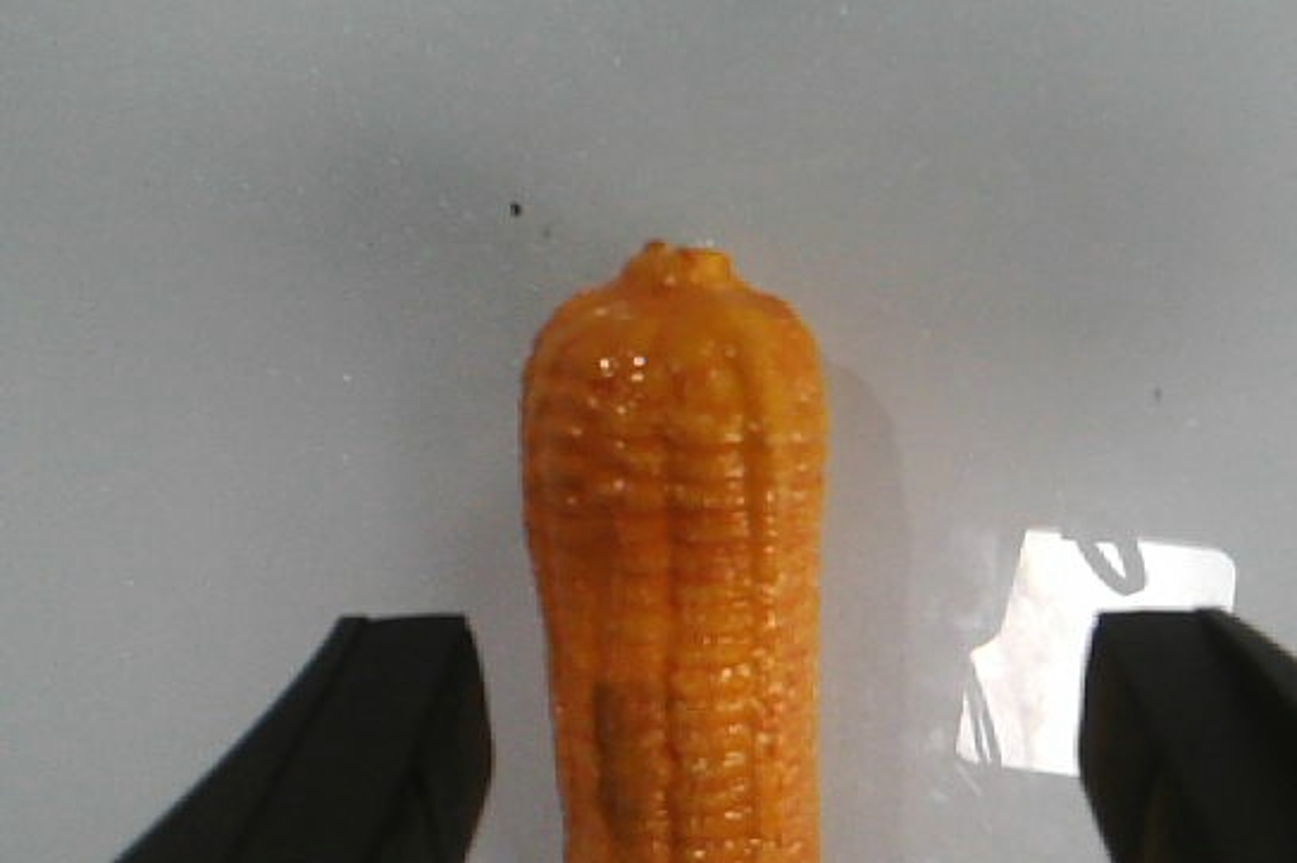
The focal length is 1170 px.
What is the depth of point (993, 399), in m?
0.186
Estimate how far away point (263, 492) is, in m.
0.205
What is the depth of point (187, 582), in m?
0.210
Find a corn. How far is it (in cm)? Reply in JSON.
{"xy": [675, 396], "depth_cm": 15.0}
